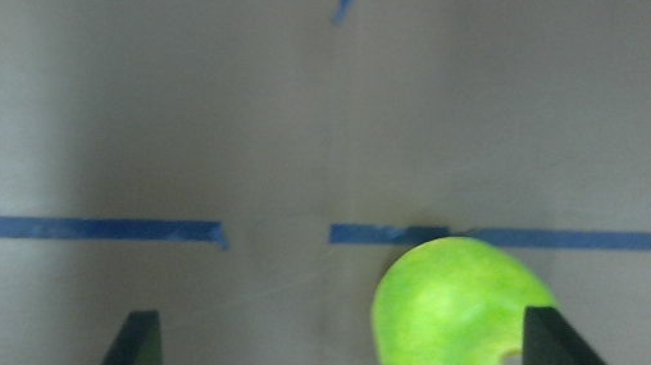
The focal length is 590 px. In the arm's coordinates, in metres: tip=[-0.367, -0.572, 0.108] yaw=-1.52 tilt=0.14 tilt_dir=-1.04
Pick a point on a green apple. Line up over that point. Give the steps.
Green apple: at (451, 300)
Spot straight below the gripper: (288, 220)
Gap right in the picture ~ 0.059 m
Gap up in the picture ~ -0.023 m
Picture right, in the arm's axes = (cos(yaw), sin(yaw)) = (cos(-1.52), sin(-1.52)) = (0.051, -0.999)
Picture up, in the arm's axes = (-sin(yaw), cos(yaw)) = (0.999, 0.051)
Move = gap right * picture right + gap up * picture up = 0.059 * (0.051, -0.999) + (-0.023) * (0.999, 0.051) = (-0.020, -0.060) m
Target = tip + move = (-0.367, -0.572) + (-0.020, -0.060) = (-0.387, -0.632) m
Length of the move = sqrt((-0.020)**2 + (-0.060)**2) = 0.063 m
Already lined up (within 0.02 m)? 0.063 >= 0.02, so no
